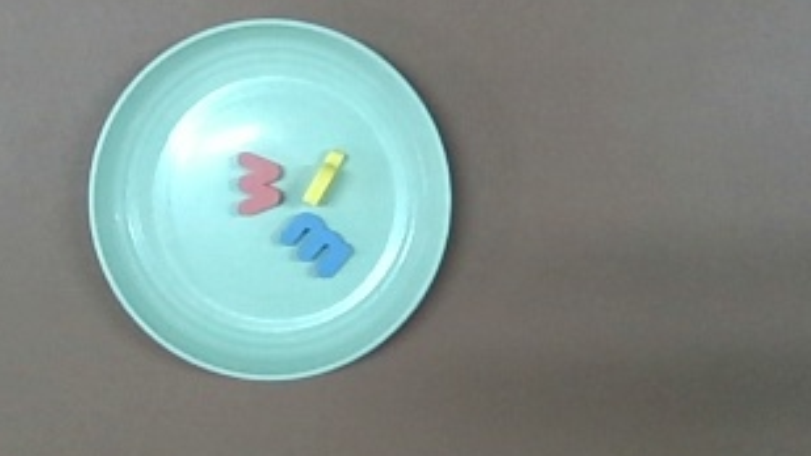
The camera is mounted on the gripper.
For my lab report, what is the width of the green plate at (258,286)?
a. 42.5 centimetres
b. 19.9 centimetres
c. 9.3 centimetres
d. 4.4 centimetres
b. 19.9 centimetres
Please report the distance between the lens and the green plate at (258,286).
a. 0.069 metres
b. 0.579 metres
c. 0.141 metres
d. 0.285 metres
b. 0.579 metres
